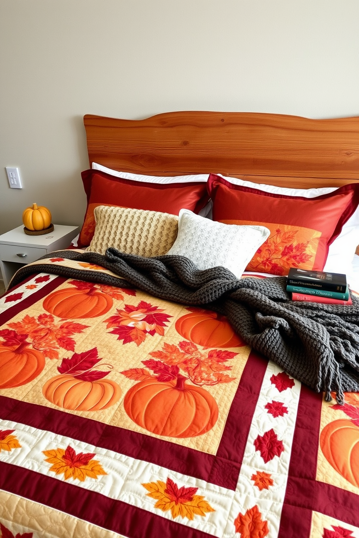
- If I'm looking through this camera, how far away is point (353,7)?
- 266 cm
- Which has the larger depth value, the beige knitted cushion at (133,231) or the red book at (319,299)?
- the beige knitted cushion
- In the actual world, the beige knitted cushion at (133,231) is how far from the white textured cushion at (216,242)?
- 45 cm
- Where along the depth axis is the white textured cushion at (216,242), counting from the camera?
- 252 cm
